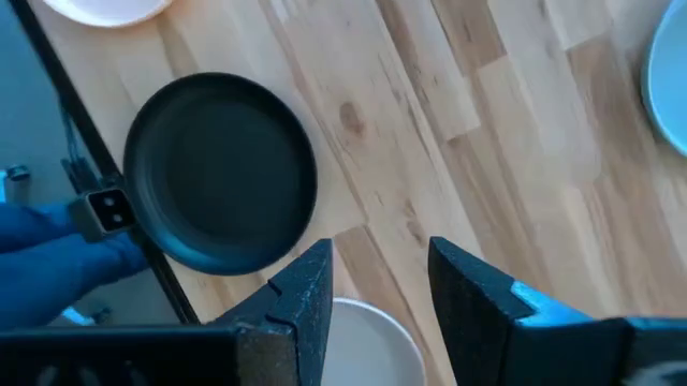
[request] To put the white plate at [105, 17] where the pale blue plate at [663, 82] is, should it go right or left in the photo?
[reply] right
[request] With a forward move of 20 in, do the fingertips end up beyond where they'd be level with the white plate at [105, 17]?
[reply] yes
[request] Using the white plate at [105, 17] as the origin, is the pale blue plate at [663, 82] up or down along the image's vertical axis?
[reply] down
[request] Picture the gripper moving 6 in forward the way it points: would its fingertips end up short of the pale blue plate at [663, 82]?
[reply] yes
